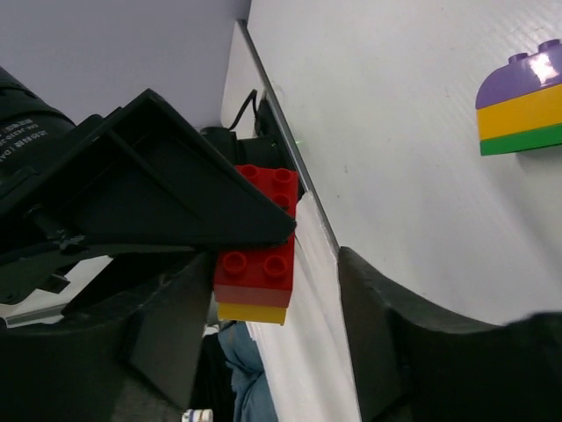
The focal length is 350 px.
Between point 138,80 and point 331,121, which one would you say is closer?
point 331,121

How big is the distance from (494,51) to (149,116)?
220mm

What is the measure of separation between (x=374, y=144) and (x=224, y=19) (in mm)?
484

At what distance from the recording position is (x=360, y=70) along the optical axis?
0.36 m

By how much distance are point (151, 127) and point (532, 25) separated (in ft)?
0.73

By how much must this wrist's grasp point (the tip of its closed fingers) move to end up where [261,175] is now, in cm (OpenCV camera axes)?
(-0.7, -3.4, 1.5)

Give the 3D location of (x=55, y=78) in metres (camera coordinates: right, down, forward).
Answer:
(-0.455, -0.255, 0.668)

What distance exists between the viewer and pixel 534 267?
0.22 m

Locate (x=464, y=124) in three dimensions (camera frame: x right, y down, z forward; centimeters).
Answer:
(13.1, -6.3, 25.3)

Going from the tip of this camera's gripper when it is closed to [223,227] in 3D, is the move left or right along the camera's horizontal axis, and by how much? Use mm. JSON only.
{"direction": "left", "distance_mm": 20}

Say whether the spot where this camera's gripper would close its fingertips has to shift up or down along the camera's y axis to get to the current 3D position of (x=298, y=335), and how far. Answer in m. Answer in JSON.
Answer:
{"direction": "down", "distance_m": 0.223}

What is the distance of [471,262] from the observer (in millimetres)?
267

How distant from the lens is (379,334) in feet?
0.26

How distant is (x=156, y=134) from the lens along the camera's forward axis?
142 mm

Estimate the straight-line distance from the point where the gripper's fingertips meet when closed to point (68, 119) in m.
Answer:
0.13

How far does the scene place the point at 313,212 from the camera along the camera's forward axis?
0.49 m

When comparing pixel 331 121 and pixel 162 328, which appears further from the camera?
pixel 331 121

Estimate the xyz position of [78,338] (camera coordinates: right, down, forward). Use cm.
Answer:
(-3.3, 2.1, 5.4)

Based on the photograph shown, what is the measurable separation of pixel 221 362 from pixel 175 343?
3.587ft

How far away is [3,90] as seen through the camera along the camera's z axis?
6.48 inches

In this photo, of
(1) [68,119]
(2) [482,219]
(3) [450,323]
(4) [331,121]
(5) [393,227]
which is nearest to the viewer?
(3) [450,323]

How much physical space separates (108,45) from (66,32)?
0.219ft

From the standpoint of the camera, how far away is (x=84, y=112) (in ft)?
2.48

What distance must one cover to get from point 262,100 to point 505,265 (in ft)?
1.53

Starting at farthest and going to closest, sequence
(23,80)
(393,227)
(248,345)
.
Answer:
1. (248,345)
2. (23,80)
3. (393,227)

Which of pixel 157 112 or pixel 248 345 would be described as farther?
pixel 248 345

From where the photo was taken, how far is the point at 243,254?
0.448 feet
